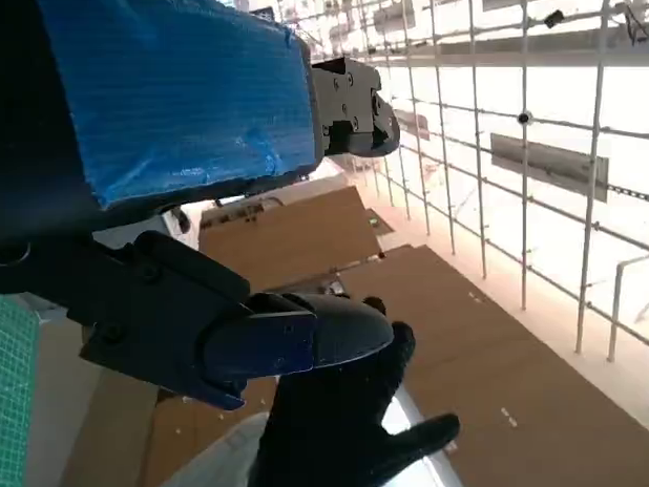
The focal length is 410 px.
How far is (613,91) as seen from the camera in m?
2.28

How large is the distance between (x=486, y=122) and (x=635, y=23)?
1.28m

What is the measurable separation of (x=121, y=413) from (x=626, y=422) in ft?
8.37

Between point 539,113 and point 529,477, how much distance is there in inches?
87.77

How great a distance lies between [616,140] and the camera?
235.3cm

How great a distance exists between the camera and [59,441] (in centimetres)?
163.0

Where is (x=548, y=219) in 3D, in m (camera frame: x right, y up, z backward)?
(1.629, 0.172, -2.980)

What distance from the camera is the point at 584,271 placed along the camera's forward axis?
108.17 inches

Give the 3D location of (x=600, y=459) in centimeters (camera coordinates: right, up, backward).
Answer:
(123.0, -96.3, -182.1)

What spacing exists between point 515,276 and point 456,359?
1.31 meters

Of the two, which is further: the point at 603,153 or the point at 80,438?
the point at 603,153

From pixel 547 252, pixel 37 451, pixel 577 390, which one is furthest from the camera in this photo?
pixel 547 252

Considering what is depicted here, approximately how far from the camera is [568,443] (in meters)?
1.89

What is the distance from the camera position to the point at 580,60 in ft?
7.79

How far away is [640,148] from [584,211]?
1.755 ft

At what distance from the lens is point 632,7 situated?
2.05m

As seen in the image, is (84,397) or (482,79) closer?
(84,397)

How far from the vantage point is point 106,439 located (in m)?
1.98

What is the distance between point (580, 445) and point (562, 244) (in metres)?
1.47

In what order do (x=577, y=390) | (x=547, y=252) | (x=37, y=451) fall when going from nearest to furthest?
(x=37, y=451)
(x=577, y=390)
(x=547, y=252)

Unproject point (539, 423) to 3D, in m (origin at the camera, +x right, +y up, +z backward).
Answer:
(1.043, -0.875, -1.982)

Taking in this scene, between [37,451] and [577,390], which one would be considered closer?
[37,451]

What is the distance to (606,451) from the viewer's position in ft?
6.05
